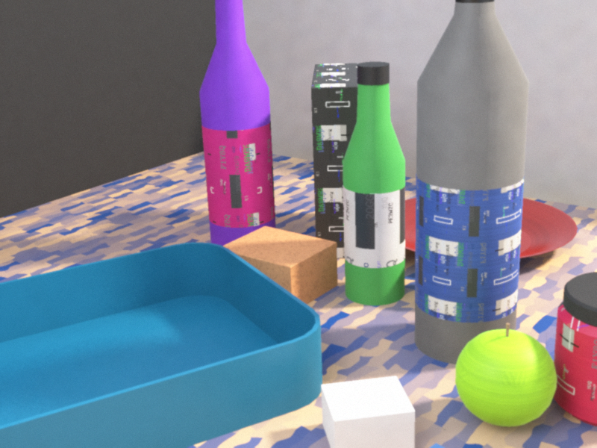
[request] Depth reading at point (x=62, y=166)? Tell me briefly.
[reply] Point (x=62, y=166) sits about 120.6 cm away.
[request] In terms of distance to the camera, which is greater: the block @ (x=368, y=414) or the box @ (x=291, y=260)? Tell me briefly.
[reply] My answer is the box.
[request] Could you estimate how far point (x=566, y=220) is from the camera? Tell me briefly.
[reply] The camera is 98.9 cm from point (x=566, y=220).
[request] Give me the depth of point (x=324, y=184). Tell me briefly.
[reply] The depth is 93.4 cm.
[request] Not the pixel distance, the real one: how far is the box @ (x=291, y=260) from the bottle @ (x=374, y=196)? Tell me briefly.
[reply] About 10.2 cm apart.
